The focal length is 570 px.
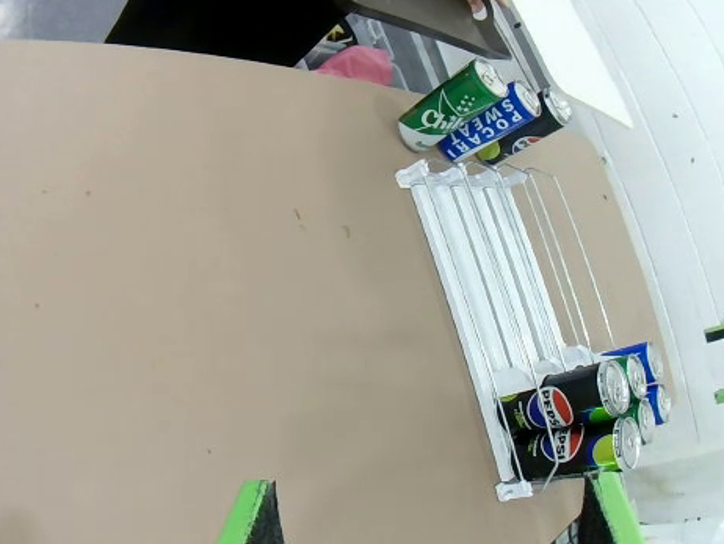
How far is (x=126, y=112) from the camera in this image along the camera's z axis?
1.387ft

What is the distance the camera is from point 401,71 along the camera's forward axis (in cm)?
224.5

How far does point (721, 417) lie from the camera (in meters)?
1.776

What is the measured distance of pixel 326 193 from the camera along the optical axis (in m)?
0.543

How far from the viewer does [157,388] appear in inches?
14.61

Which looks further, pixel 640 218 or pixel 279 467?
pixel 640 218

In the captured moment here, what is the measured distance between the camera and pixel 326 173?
1.814 feet

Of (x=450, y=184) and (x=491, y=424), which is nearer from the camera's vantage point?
(x=491, y=424)

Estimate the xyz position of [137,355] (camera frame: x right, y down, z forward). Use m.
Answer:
(-0.155, 0.056, 0.368)

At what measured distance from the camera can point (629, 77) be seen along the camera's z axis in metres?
1.859

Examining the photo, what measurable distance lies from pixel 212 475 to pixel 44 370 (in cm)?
13.9

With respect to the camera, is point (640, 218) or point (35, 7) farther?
point (640, 218)

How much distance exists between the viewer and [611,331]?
894 millimetres

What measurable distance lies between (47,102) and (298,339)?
28.0cm

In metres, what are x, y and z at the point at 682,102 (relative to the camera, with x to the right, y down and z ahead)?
(1.133, -0.616, 1.733)

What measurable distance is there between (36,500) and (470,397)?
17.23 inches

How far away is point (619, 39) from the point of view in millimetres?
1848

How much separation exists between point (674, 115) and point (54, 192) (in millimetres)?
1999

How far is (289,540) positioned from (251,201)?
28.0 centimetres

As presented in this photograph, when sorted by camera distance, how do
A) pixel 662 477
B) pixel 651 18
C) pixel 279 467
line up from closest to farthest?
pixel 279 467 < pixel 651 18 < pixel 662 477

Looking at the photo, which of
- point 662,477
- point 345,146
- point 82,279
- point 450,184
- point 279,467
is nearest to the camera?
point 82,279

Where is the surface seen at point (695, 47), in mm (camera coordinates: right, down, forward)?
(1172, -808, 1656)

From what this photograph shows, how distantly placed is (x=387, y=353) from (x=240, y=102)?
0.273 m
